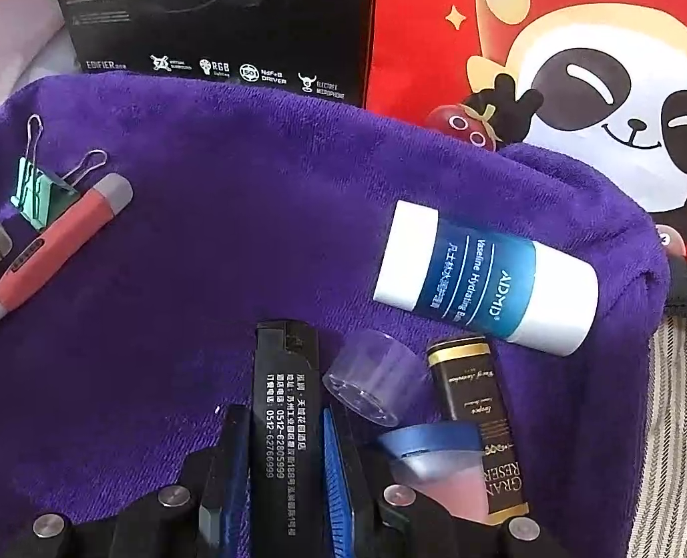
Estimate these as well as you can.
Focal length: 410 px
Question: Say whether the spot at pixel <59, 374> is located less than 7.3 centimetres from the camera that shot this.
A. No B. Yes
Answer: A. No

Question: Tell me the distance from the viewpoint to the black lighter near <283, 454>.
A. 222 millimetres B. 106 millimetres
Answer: B. 106 millimetres

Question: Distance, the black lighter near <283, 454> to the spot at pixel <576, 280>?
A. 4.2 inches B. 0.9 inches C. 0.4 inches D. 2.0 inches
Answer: A. 4.2 inches

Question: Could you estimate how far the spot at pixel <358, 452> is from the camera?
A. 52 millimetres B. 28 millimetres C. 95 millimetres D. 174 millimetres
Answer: C. 95 millimetres

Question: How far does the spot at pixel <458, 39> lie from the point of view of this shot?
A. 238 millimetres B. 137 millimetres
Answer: B. 137 millimetres

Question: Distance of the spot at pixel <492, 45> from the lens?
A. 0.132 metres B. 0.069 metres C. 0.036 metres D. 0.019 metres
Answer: A. 0.132 metres

